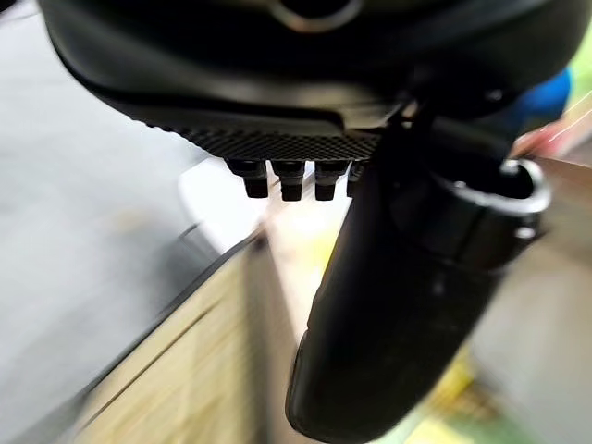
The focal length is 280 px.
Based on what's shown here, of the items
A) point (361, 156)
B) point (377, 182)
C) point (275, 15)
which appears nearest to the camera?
point (275, 15)

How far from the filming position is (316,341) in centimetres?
8.2

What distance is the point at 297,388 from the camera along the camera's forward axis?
0.096m

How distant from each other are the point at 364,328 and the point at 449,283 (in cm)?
2.3

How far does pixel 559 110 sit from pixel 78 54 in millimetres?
88

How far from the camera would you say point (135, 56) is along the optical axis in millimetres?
45

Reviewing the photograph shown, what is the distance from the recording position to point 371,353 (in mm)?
74

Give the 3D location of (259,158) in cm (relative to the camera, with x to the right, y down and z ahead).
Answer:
(-1.8, -2.5, 9.4)

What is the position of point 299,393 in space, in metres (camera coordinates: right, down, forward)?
(-0.005, 0.054, 0.096)

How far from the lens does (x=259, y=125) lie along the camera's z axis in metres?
0.061

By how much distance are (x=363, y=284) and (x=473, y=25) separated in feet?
0.164

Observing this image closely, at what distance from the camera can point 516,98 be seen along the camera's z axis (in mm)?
49

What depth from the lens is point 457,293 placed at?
0.203 ft

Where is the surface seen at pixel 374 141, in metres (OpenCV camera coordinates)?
(0.015, -0.023, 0.069)

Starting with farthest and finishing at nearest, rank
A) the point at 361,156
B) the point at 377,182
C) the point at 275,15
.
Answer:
the point at 361,156 → the point at 377,182 → the point at 275,15

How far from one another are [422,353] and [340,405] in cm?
3.4

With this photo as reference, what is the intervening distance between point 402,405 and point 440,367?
0.019 meters

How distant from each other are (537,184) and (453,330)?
0.119 ft

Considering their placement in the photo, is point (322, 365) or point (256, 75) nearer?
point (256, 75)

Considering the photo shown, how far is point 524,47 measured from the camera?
0.134 ft

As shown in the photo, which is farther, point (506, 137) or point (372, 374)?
point (372, 374)

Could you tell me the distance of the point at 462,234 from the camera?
0.055 m

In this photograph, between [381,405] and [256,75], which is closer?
[256,75]
